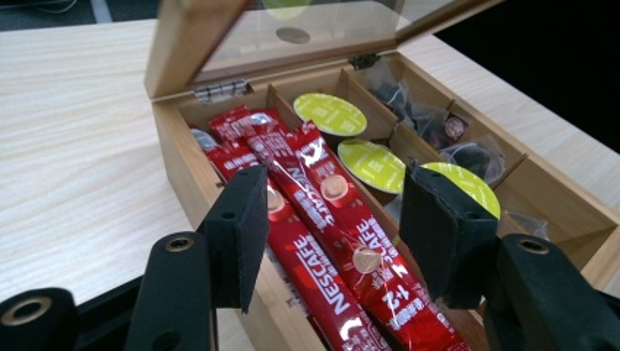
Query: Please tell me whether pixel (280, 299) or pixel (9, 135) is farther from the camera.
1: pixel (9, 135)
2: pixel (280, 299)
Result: 1
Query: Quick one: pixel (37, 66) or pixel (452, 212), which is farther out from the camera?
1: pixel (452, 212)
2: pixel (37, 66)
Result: 2
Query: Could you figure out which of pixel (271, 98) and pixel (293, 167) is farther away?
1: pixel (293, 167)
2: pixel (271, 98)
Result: 2
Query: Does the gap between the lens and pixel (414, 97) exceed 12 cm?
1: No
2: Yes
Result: 2
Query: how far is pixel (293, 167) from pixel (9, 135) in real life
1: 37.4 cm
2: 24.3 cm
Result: 2
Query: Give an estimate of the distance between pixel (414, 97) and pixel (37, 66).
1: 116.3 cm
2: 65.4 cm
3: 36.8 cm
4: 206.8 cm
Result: 3
